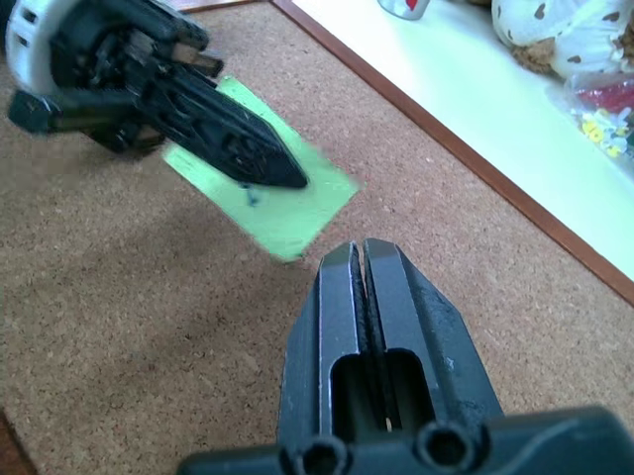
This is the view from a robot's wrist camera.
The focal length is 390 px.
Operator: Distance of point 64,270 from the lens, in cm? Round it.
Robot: 15 centimetres
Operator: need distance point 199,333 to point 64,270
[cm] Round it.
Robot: 6 centimetres
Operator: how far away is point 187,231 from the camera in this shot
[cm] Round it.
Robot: 18 centimetres
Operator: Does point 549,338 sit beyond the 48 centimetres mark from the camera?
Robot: No
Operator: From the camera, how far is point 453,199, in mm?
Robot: 239 millimetres
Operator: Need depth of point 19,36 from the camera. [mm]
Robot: 122 millimetres
